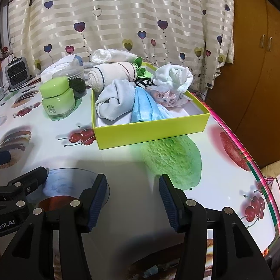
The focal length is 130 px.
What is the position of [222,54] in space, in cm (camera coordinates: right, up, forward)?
(55.5, 56.3, 61.3)

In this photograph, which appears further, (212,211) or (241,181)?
(241,181)

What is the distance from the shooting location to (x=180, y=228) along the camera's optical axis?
6.2 centimetres

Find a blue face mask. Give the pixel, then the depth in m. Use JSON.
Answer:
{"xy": [145, 106], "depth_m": 0.154}

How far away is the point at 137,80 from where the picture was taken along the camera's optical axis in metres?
0.24

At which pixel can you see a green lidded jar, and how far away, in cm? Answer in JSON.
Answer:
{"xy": [57, 97], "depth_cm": 16.7}

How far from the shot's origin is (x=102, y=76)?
0.17 metres

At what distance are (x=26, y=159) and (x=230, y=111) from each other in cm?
105.8

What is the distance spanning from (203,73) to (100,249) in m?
1.06

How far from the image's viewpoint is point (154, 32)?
56.9 cm

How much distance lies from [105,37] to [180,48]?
44.4 cm

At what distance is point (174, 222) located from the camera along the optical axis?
0.227 feet

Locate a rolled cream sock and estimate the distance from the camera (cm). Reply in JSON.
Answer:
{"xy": [111, 74], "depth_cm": 17.7}

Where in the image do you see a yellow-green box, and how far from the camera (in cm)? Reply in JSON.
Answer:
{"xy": [149, 131], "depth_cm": 15.0}

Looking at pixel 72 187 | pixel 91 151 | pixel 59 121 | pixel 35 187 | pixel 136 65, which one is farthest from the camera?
pixel 136 65

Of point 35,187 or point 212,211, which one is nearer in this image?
point 212,211

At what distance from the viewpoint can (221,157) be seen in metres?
0.15

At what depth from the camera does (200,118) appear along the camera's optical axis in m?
0.16

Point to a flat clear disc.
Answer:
[68, 185]

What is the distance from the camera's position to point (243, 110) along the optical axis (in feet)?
2.18

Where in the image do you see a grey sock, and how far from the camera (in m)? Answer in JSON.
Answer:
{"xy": [115, 99], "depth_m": 0.163}

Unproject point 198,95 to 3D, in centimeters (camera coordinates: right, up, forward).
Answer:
(36.9, 27.8, 74.5)

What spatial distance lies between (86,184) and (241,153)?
21.2 centimetres
